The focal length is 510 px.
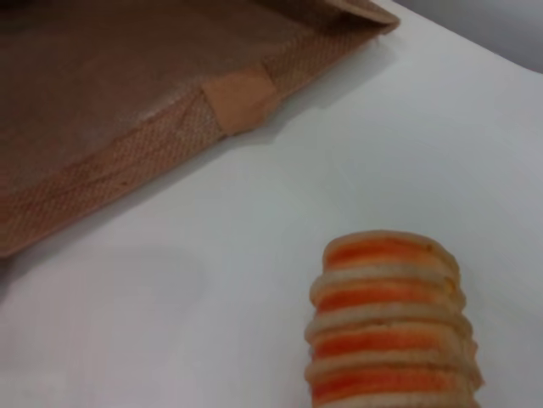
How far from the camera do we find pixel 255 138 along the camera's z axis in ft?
0.930

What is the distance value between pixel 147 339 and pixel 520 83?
0.842 feet

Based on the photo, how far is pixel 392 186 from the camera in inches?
10.55

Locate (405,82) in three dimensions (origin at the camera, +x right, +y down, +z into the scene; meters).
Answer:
(0.078, -0.074, 0.312)

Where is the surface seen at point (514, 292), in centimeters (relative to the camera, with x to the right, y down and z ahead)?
(10.9, 4.0, 23.8)

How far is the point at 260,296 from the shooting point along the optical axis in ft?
0.762

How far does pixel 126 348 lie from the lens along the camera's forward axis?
0.714 ft

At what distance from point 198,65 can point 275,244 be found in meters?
0.131

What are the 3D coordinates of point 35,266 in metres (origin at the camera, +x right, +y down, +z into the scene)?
(-0.112, 0.028, 0.240)

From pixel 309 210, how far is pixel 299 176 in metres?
0.022

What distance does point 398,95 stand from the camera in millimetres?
305

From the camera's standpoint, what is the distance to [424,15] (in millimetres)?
369

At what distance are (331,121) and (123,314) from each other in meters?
0.152

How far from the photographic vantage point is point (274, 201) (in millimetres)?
261

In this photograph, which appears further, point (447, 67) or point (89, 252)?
point (447, 67)

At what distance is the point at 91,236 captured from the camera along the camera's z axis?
248mm

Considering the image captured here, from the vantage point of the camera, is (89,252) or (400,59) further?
(400,59)

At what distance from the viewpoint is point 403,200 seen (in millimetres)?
264

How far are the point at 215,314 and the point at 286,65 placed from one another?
158mm

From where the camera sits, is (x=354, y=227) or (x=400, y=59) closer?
(x=354, y=227)

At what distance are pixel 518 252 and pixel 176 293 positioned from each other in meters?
0.163
